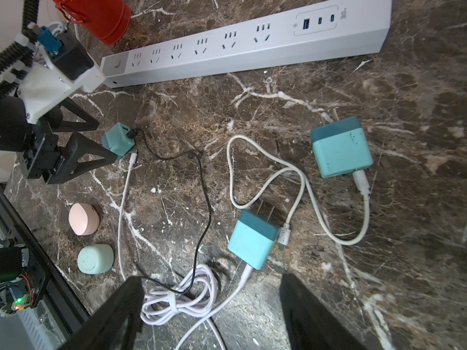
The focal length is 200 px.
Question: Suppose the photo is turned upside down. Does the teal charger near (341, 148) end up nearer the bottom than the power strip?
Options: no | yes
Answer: no

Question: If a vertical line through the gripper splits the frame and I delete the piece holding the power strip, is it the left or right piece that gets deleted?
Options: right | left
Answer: right

